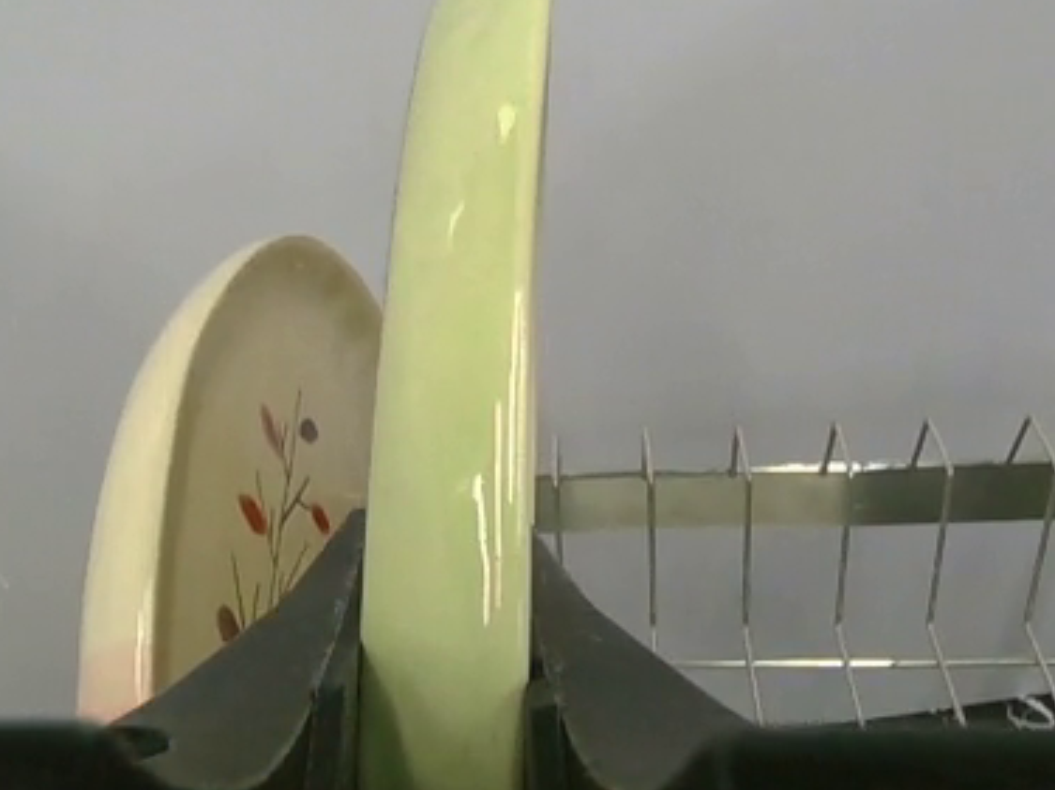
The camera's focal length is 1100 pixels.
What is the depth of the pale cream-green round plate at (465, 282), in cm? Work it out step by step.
Actual size ≈ 1.5 cm
Edge pixels: (368, 493), (533, 498)
Size in the image = √((533 − 368)² + (498 − 493)²) = 165 px
Depth = focal length × actual size ÷ size in the image = 1100 × 1.5 ÷ 165 = 10.0 cm
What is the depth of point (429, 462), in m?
0.10
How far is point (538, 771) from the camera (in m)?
0.09
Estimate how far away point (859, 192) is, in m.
0.45
